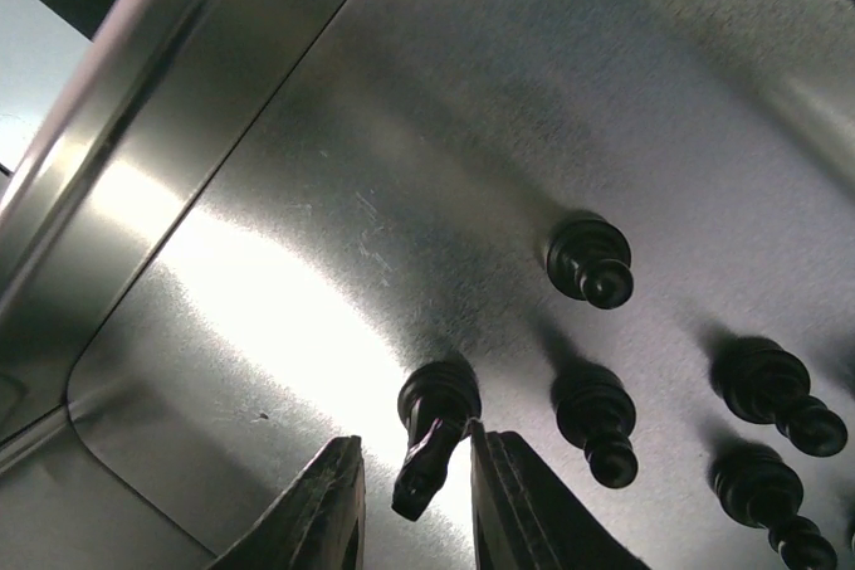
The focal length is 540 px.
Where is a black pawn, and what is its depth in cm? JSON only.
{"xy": [761, 378], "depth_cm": 10.1}
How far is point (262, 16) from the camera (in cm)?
9.9
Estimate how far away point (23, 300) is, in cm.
8.5
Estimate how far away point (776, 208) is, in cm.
10.1
